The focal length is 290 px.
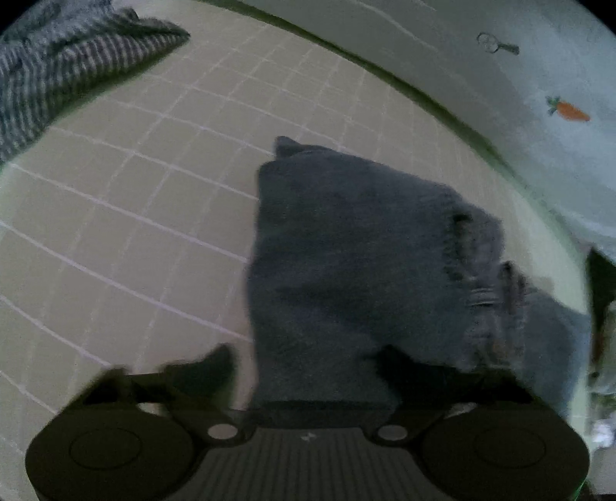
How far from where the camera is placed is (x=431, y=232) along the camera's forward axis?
151 mm

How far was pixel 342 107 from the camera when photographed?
26.0 cm

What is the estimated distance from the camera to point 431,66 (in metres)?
0.262

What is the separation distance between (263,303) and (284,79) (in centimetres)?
24.7

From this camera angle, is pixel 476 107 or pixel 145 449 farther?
pixel 476 107

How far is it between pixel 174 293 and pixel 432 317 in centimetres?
15.1

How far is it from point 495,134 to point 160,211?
42.8 centimetres

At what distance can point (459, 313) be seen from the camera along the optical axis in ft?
0.575

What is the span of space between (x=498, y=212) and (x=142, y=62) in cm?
47.2

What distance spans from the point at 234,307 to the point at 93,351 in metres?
0.095

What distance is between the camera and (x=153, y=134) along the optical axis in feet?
0.581

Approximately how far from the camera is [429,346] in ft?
0.468

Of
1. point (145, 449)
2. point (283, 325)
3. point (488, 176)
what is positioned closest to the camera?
point (145, 449)

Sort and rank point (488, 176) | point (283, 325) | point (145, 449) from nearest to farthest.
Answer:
point (145, 449), point (283, 325), point (488, 176)

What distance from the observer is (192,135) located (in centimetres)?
18.9

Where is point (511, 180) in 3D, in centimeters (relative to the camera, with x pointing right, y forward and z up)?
(35.1, 38.8, 17.2)

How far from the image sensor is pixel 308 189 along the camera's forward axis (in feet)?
0.434

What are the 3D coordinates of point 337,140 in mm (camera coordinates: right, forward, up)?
(24, 241, 127)

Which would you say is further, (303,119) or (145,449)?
(303,119)

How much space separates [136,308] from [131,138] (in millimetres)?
134

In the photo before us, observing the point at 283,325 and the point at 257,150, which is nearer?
the point at 283,325

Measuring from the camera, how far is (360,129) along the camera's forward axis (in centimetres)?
25.8

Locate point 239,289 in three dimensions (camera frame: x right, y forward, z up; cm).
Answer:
(-4.5, 17.3, -0.7)
